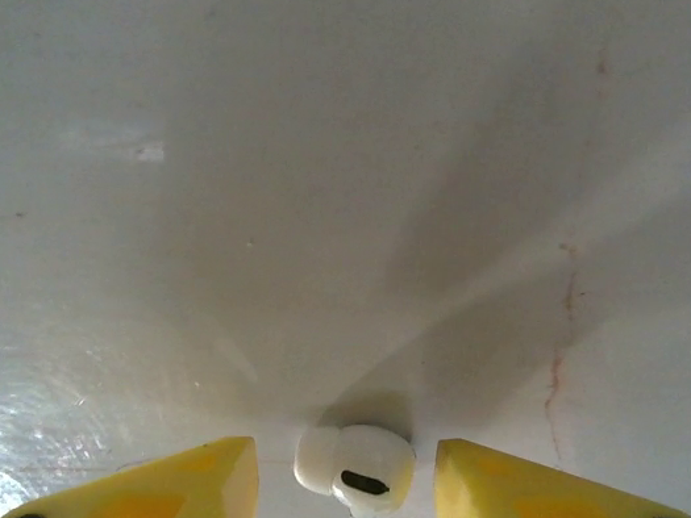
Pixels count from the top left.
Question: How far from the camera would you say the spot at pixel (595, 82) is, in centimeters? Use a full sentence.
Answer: Relative to the camera, the spot at pixel (595, 82) sits at a depth of 5.8 centimeters.

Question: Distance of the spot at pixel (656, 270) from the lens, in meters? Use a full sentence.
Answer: The spot at pixel (656, 270) lies at roughly 0.074 meters from the camera.

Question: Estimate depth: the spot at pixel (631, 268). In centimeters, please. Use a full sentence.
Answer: From where the picture was taken, the spot at pixel (631, 268) is about 7.4 centimeters away.

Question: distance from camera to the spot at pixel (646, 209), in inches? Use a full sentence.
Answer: From the lens, the spot at pixel (646, 209) is about 2.7 inches away.

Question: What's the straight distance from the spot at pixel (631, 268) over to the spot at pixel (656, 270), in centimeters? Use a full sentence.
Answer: As the crow flies, the spot at pixel (631, 268) to the spot at pixel (656, 270) is 0.4 centimeters.

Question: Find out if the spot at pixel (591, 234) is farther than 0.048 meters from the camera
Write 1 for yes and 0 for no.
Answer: 1

